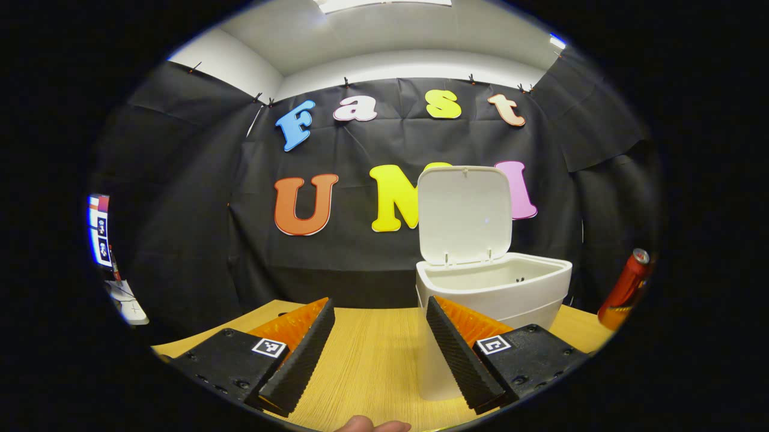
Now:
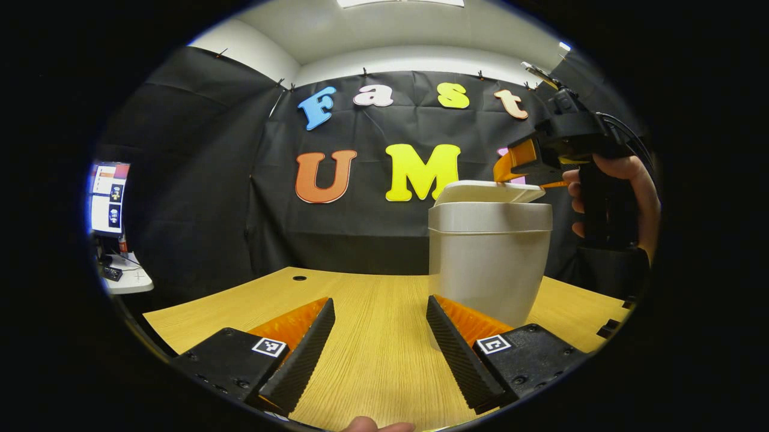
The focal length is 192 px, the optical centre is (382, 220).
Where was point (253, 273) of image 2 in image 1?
[241, 305]
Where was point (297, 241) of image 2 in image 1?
[281, 276]
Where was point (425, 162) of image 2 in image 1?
[414, 184]
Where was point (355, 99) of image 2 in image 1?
[336, 114]
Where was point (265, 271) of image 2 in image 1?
[252, 304]
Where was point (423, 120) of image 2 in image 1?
[411, 135]
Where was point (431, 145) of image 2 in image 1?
[420, 164]
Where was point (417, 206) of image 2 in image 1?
[407, 236]
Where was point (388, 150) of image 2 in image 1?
[372, 172]
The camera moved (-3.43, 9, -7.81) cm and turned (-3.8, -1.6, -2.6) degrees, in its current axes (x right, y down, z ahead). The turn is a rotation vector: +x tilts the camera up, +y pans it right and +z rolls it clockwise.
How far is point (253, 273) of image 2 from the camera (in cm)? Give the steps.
In image 1: (241, 305)
Lens distortion: too large to triangulate
Estimated depth ≈ 76.2 cm
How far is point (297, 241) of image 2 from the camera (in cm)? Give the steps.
In image 1: (281, 276)
Lens distortion: too large to triangulate
Estimated depth ≈ 79.4 cm
